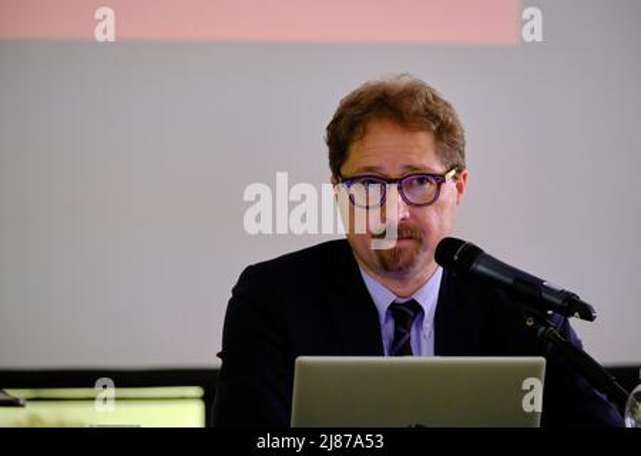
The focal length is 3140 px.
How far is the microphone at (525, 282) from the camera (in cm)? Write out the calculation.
Edge pixels: (437, 246), (595, 318)
Real span across the view ~ 15.5 cm
Span in the image = sqrt((595 - 437)**2 + (318 - 246)**2) = 174 px
Distance = focal length * real span / span in the image = 3140 * 15.5 / 174 = 279.7 cm
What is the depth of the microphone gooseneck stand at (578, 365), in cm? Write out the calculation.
Edge pixels: (526, 309), (625, 405)
Real span across the view ~ 12.1 cm
Span in the image = sqrt((625 - 526)**2 + (405 - 309)**2) = 138 px
Distance = focal length * real span / span in the image = 3140 * 12.1 / 138 = 275.3 cm
